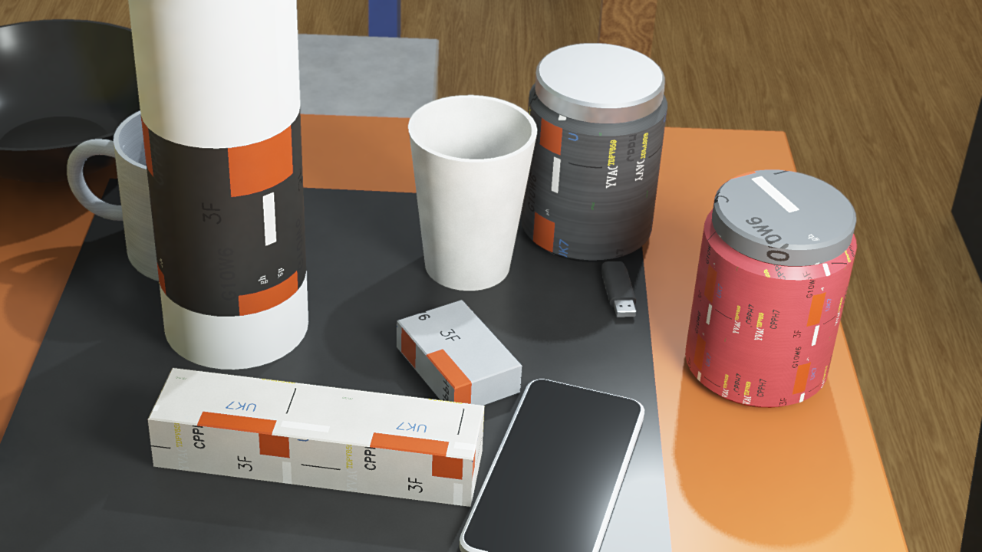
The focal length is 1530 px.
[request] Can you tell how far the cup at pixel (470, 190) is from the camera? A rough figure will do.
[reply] 93cm
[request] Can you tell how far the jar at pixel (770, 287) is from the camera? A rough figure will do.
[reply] 85cm
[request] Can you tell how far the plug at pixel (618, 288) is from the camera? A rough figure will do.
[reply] 98cm
